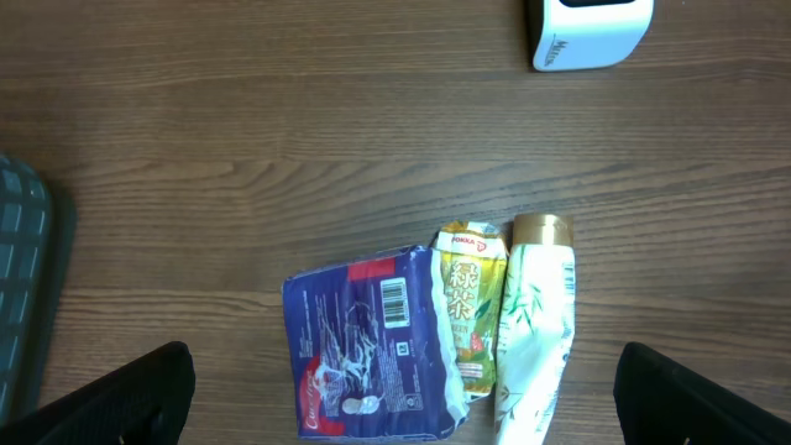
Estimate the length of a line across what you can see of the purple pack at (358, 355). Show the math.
Real size ≈ 12.1 cm
Opposite edges: (292, 368), (451, 338)
Size in pixels = √((451 − 292)² + (368 − 338)²) = 162 px
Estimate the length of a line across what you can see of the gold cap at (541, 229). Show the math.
Real size ≈ 4.5 cm
Opposite edges: (514, 228), (572, 231)
Size in pixels = √((572 − 514)² + (231 − 228)²) = 58 px
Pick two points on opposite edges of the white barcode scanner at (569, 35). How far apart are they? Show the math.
Real size ≈ 9.2 cm
Opposite edges: (530, 35), (643, 35)
Size in pixels = 643 − 530 = 113 px
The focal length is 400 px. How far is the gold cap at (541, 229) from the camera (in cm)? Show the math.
Depth = focal length × real size ÷ size in pixels = 400 × 4.5 ÷ 58 = 31.0 cm
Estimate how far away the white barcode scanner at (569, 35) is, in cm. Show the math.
Depth = focal length × real size ÷ size in pixels = 400 × 9.2 ÷ 113 = 32.6 cm
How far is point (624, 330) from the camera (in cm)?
34.6
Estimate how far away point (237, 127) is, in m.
0.393
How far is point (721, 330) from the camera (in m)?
0.342
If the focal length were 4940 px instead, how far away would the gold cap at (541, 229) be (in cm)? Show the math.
Depth = focal length × real size ÷ size in pixels = 4940 × 4.5 ÷ 58 = 383.3 cm
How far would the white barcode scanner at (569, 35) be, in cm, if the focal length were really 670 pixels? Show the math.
Depth = focal length × real size ÷ size in pixels = 670 × 9.2 ÷ 113 = 54.5 cm
